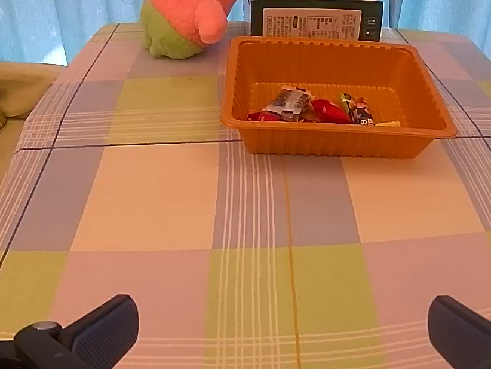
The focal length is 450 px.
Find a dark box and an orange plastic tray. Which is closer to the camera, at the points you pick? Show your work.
Dark box: at (316, 20), depth ~ 63.8 cm
Orange plastic tray: at (421, 76), depth ~ 57.6 cm
Depths: 57.6 < 63.8
Closer: orange plastic tray
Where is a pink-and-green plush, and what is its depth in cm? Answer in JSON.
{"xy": [188, 11], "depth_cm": 65.8}
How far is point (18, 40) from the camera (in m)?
1.164
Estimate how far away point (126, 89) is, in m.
0.636
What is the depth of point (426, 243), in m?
0.444
